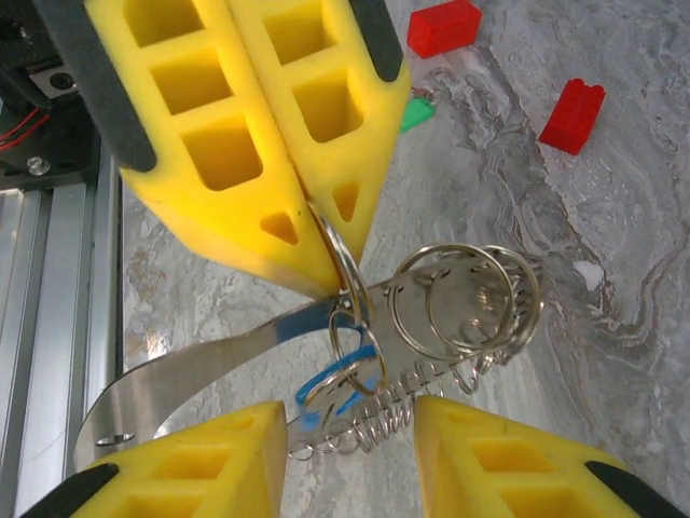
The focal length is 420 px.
Quick check: fingertips to the metal strip located at x=56, y=385, along the approach axis, how far? 10.7 centimeters.
Which side of the fingers is the red block located at x=568, y=128 on, and how far over? 16.9 centimeters to the right.
Ignoring left-right and up-down, how far ahead of the fingers along the gripper's axis is the red block located at x=568, y=128? 25.9 centimeters.
I need to center on the metal strip located at x=56, y=385. Shift left or right? Left.
What up/down adjustment of the end effector, in its own frame, centers it on the red block located at x=568, y=128? 2.6 centimeters up.
